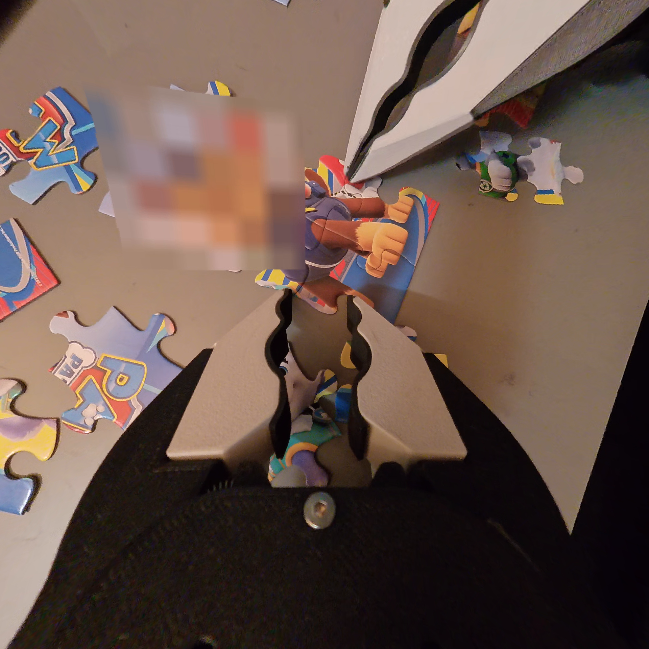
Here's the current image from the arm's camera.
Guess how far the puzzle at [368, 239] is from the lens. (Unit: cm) 16.1 centimeters
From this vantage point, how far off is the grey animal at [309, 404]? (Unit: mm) 146 millimeters
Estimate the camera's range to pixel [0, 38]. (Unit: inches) 6.2 inches
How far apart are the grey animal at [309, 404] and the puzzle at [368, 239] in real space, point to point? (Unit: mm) 101 millimeters
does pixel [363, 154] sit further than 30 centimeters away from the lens no
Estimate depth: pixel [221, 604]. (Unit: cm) 4.0 centimeters
